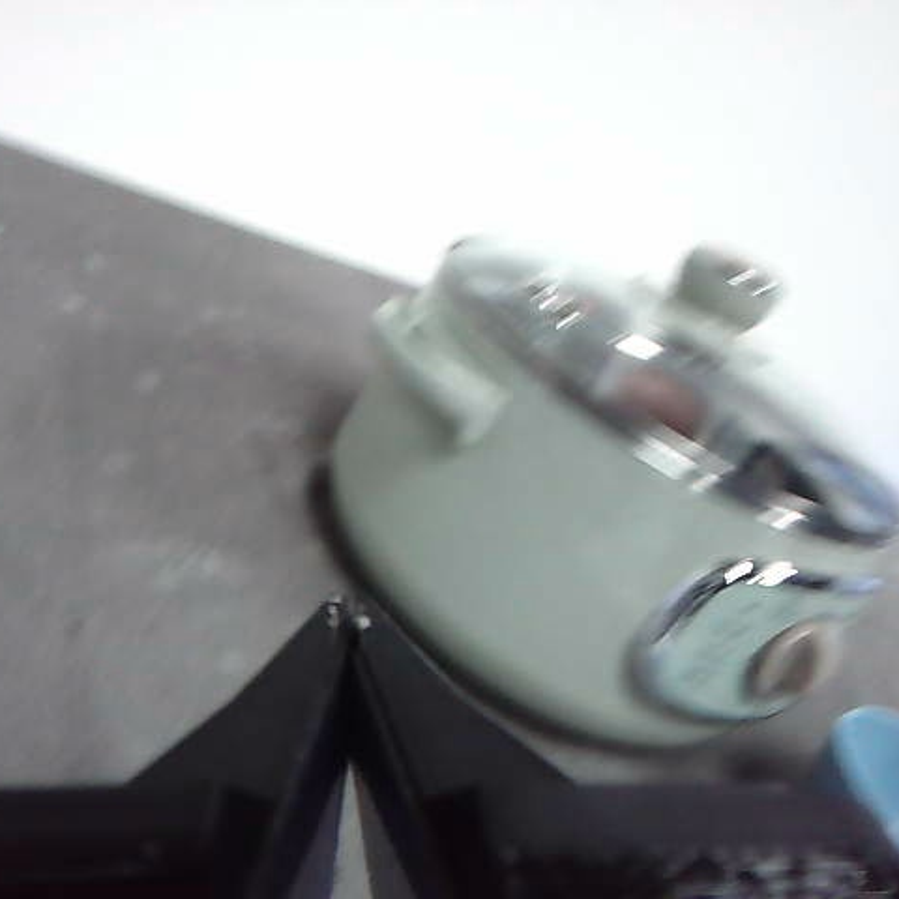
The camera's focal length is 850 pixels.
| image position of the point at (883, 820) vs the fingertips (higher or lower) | lower |
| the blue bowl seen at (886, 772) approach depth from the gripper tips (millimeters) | 202 |
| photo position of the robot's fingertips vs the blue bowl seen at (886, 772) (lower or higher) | higher |
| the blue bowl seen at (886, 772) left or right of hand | right |
